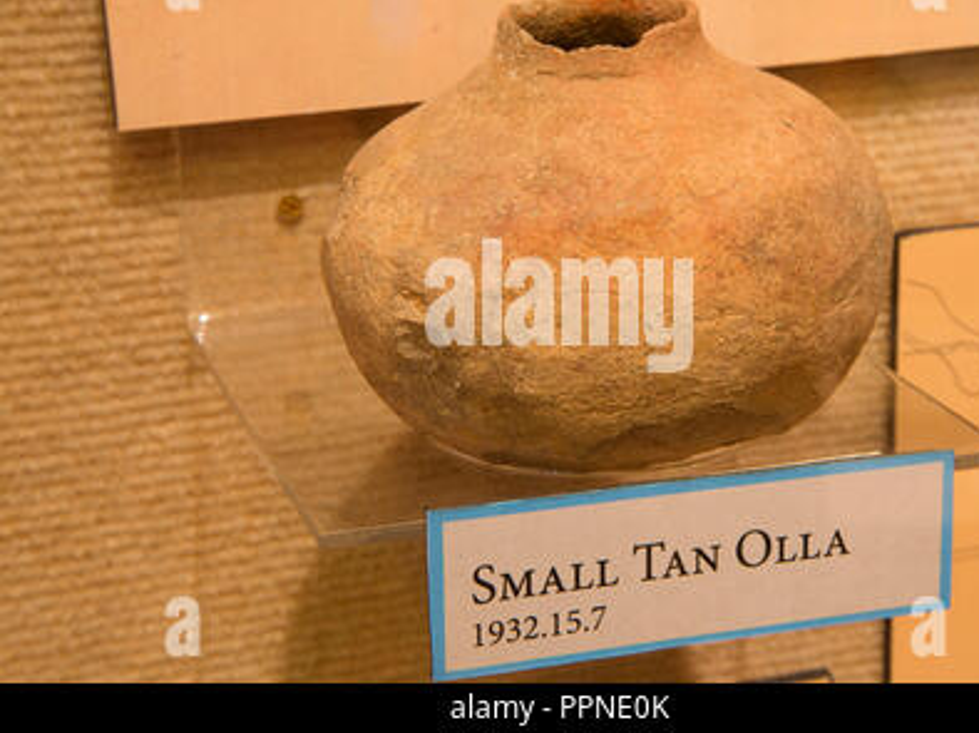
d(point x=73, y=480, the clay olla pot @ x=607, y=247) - 238 mm
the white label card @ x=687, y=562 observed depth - 593 mm
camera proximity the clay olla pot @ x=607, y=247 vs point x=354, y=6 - the clay olla pot @ x=607, y=247
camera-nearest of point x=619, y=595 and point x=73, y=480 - point x=619, y=595
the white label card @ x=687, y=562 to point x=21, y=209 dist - 229 mm
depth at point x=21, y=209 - 676 mm
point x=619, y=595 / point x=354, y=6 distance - 191 mm
